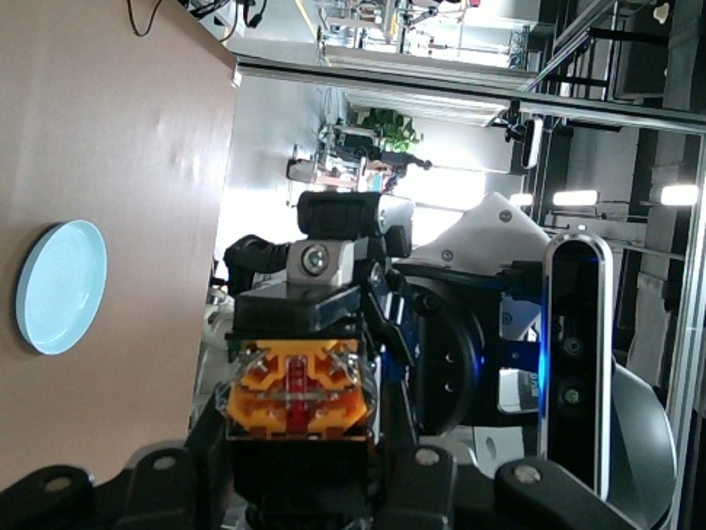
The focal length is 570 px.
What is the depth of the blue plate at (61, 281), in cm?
75.9
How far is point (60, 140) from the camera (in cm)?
73.8
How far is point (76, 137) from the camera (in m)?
0.78
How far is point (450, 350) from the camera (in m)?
0.25
